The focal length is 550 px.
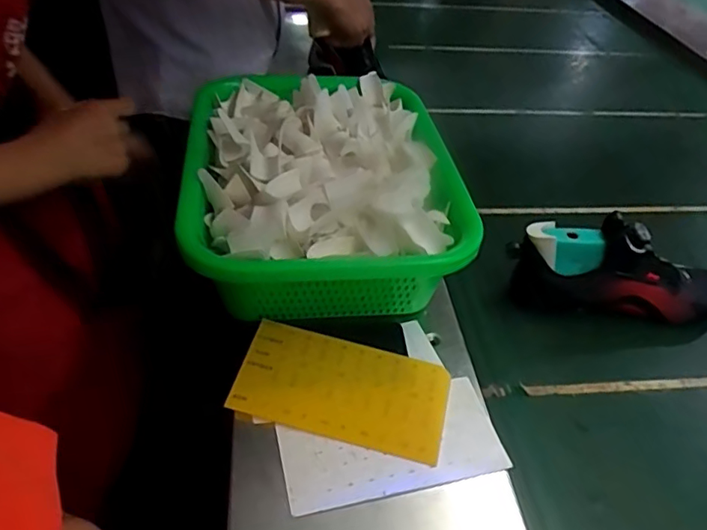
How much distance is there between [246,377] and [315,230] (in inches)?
5.95

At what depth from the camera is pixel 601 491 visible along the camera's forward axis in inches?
19.79

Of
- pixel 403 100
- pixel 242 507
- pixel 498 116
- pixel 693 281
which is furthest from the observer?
pixel 498 116

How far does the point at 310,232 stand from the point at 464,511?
275 millimetres

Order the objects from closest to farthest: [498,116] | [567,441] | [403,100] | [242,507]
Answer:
1. [242,507]
2. [567,441]
3. [403,100]
4. [498,116]

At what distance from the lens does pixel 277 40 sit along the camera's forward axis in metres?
0.961

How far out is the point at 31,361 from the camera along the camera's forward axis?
0.526 meters

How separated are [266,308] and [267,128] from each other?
230 mm

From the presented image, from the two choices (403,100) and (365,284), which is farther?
(403,100)

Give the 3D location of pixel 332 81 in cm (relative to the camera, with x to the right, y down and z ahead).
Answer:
(-3.0, -25.9, 78.1)

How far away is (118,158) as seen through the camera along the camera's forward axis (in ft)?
1.652

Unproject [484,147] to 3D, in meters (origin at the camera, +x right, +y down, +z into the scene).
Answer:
(0.261, -0.236, 1.104)

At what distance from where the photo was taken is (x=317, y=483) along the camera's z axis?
0.454 meters

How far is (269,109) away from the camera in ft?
2.251

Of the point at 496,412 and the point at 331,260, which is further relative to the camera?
the point at 496,412

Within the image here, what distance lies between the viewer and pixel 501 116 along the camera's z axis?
1078 mm

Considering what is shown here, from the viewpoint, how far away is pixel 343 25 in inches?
35.14

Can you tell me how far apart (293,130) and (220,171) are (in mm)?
94

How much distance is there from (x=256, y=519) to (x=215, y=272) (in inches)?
7.98

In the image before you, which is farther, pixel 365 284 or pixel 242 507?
pixel 365 284

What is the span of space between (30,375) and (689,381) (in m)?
0.677

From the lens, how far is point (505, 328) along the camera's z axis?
69.5 centimetres

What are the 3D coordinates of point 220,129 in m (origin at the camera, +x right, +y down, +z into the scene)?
(-0.157, -0.159, 0.650)
